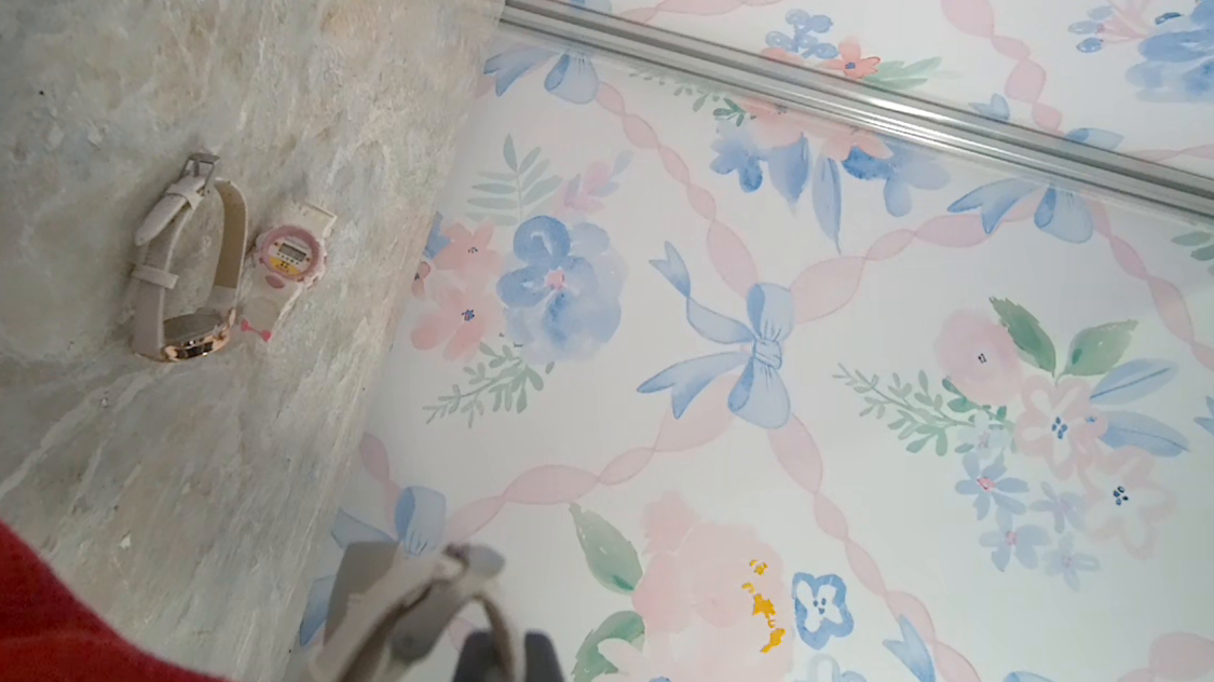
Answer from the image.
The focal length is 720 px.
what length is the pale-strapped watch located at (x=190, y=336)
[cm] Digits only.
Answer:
7.0
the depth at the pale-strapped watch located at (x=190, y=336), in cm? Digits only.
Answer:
25.9
